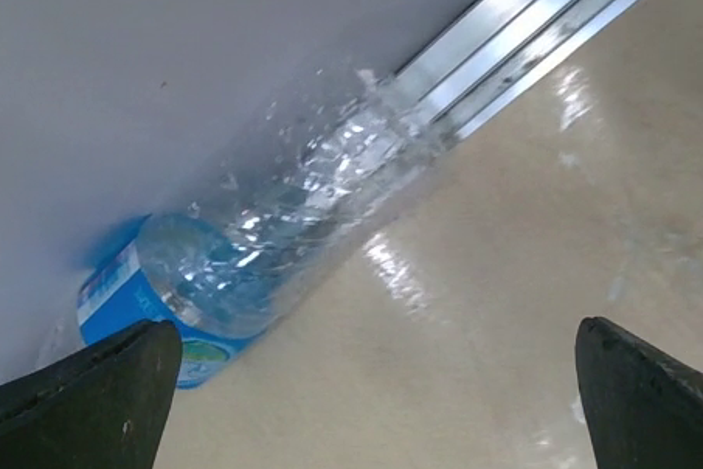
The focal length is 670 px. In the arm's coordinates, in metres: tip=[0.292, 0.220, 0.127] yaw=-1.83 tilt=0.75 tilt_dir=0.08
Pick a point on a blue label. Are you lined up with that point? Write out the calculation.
Blue label: pixel (121, 302)
Where the gripper would land, going straight down: (475, 244)
Offset right in the picture ≈ -0.117 m
Offset up in the picture ≈ -0.019 m
Picture right, in the arm's axes = (cos(yaw), sin(yaw)) = (cos(-1.83), sin(-1.83)) = (-0.256, -0.967)
Picture up, in the arm's axes = (-sin(yaw), cos(yaw)) = (0.967, -0.256)
Move = offset right × picture right + offset up × picture up = -0.117 × (-0.256, -0.967) + (-0.019) × (0.967, -0.256) = (0.012, 0.118) m
New position = tip + move = (0.292, 0.220) + (0.012, 0.118) = (0.304, 0.338) m
Length of the move = √(0.012² + 0.118²) = 0.119 m
Lined up (within 0.02 m)? 0.119 ≥ 0.02, so no
